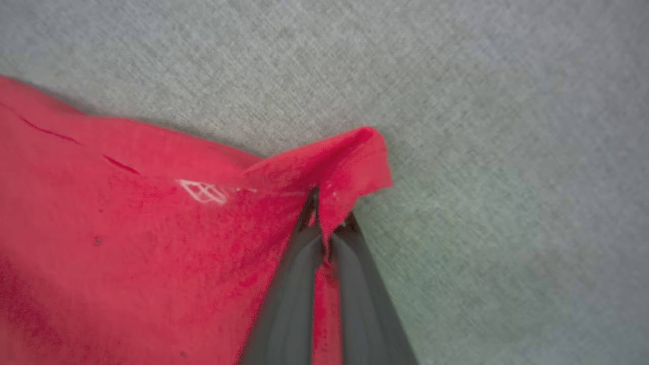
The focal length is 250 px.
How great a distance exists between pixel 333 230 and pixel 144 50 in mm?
93

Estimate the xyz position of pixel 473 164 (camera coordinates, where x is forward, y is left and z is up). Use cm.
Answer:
(9.2, -5.7, 0.5)

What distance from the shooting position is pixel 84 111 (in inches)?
3.59

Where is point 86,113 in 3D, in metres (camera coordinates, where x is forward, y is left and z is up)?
(0.091, 0.090, 0.025)

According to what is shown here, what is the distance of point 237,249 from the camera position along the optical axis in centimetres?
9.5

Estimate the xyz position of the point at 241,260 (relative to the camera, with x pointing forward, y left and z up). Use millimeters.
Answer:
(96, 32, -32)

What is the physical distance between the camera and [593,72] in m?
0.09

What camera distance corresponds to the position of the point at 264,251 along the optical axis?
0.312ft

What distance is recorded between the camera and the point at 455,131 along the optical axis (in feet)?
0.30

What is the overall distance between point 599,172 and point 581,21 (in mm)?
59

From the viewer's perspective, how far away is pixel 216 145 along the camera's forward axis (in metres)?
0.09

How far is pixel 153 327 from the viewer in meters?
0.10

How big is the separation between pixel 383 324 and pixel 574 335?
0.402ft

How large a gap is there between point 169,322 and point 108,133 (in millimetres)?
78

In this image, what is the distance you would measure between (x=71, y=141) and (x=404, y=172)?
0.422 ft

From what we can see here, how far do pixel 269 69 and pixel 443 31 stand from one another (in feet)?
0.20

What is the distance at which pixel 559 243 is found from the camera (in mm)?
98

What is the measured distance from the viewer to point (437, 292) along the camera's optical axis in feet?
0.33
